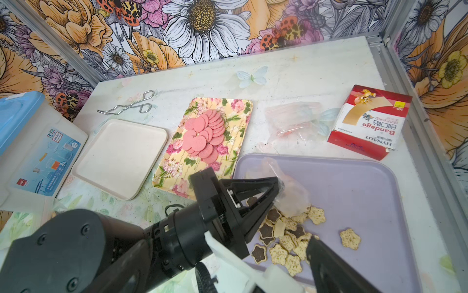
The sideways correction needed to align the end effector with the red bandage box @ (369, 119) is 28.3 centimetres to the right.
The distance from the fingertips to the floral tray @ (238, 112) is 41.5 centimetres.
The gripper's remaining advance to be level with the red bandage box is 26.9 centimetres.
Moving straight along its axis, the tool tip reaches the level of the purple tray @ (367, 193) after 18.6 centimetres.
To reach the purple tray @ (367, 193), the hand has to go right.
